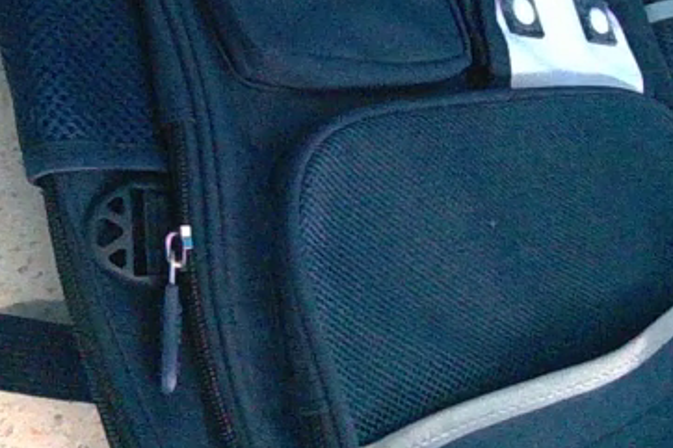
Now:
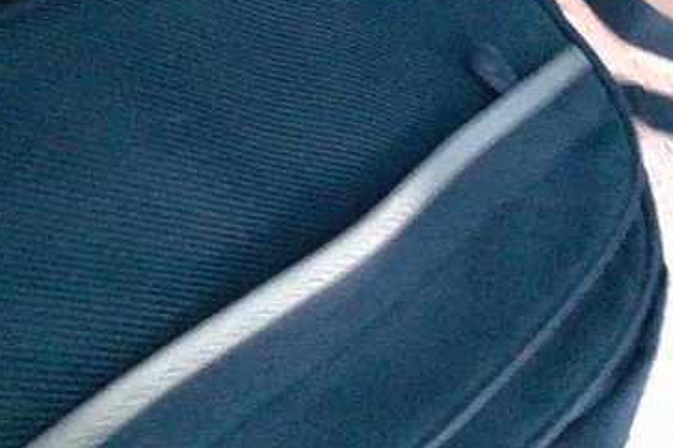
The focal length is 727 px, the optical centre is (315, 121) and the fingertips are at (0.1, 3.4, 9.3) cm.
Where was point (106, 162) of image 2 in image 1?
[445, 242]
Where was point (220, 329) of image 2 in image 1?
[507, 399]
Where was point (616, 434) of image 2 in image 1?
out of view
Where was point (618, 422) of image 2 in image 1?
out of view
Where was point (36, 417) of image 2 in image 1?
[385, 420]
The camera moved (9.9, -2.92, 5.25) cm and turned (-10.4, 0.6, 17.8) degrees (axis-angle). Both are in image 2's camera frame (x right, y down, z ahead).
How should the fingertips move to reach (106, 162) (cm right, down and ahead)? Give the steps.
In image 1: (445, 242)
Lens distortion: small
Without the rotation = (445, 242) rotated by (10.4, -0.6, -17.8) degrees = (446, 67)
Parallax in x = 446 − 106 = 340 px
Pixels from centre = 446 − 315 = 131 px
Depth = (focal length × move right − pixels from centre × move ahead) ÷ parallax = (727 × 9.9 − 131 × 5.25) ÷ 340 = (7197.3 − 687.75) ÷ 340 = 6509.55 ÷ 340 = 19.1 cm
Right of the camera = (x − centre x) × depth ÷ focal length = (106 − 315) × 19.1 ÷ 727 = -5.5 cm
Down from the camera = (y − centre y) × depth ÷ focal length = (162 − 121) × 19.1 ÷ 727 = 1.1 cm
From the fingertips = (right, down, depth) − fingertips = (-5.5, 1.1, 19.1) − (0.1, 3.4, 9.3) = (-5.6, -2.3, 9.8) cm
Between the fingers? no
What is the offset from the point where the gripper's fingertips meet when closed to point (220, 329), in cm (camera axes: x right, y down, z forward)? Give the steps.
In image 1: (507, 399)
Lens distortion: small
Without the rotation = (507, 399) rotated by (10.4, -0.6, -17.8) degrees = (543, 191)
Parallax in x = 543 − 220 = 323 px
Pixels from centre = 543 − 315 = 228 px
Depth = (focal length × move right − pixels from centre × move ahead) ÷ parallax = (727 × 9.9 − 228 × 5.25) ÷ 323 = (7197.3 − 1197) ÷ 323 = 6000.3 ÷ 323 = 18.6 cm
Right of the camera = (x − centre x) × depth ÷ focal length = (220 − 315) × 18.6 ÷ 727 = -2.4 cm
Down from the camera = (y − centre y) × depth ÷ focal length = (329 − 121) × 18.6 ÷ 727 = 5.3 cm
From the fingertips = (right, down, depth) − fingertips = (-2.4, 5.3, 18.6) − (0.1, 3.4, 9.3) = (-2.5, 1.9, 9.3) cm
Between the fingers? no
